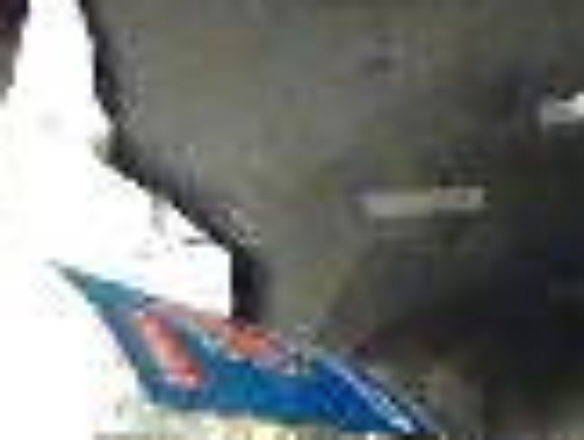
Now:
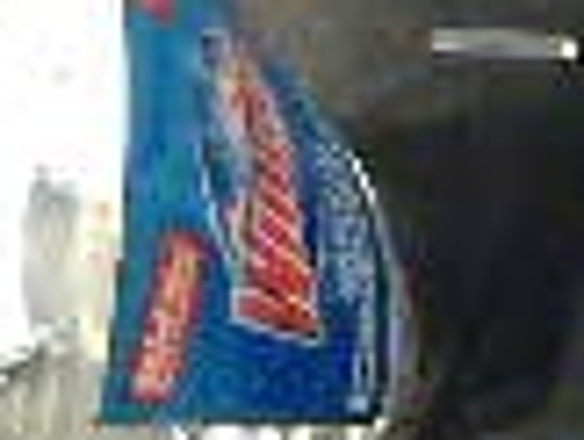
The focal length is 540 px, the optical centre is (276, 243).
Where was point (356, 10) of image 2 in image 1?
[305, 185]
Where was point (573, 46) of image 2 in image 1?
[483, 198]
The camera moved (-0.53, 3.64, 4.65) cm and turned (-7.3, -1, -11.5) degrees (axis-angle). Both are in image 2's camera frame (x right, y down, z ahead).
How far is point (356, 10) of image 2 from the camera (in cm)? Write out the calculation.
In image 1: (305, 185)
Lens distortion: too large to triangulate
Estimated depth ≈ 20.3 cm
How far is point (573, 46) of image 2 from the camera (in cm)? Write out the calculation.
In image 1: (483, 198)
Lens distortion: too large to triangulate
Estimated depth ≈ 15.3 cm
